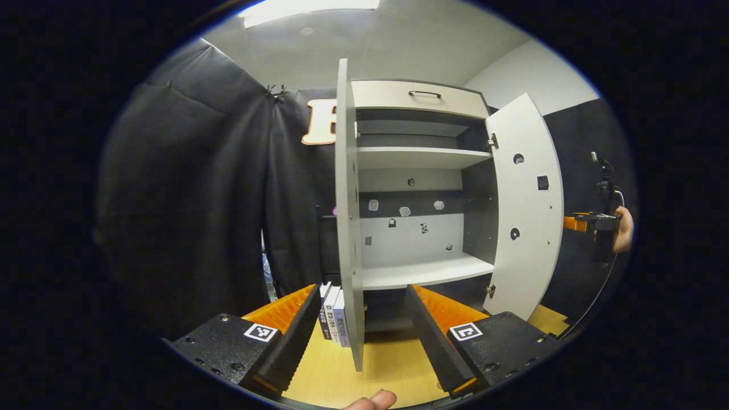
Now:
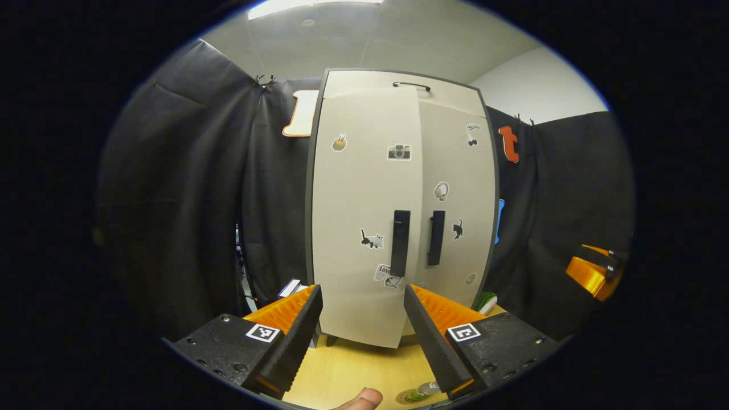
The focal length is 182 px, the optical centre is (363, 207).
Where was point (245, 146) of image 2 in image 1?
[265, 155]
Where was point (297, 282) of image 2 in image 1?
[329, 284]
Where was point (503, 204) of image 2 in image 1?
hidden
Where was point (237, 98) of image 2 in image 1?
[253, 108]
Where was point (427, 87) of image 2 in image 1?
[438, 95]
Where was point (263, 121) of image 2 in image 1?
[280, 130]
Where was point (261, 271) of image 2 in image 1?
[288, 278]
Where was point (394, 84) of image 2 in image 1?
[409, 93]
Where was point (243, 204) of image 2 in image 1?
[267, 212]
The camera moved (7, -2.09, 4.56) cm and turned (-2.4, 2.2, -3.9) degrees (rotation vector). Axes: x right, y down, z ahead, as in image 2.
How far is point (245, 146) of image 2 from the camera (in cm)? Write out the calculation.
In image 1: (265, 155)
Lens distortion: too large to triangulate
Depth ≈ 64.7 cm
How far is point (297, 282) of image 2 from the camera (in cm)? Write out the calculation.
In image 1: (329, 284)
Lens distortion: too large to triangulate
Depth ≈ 59.3 cm
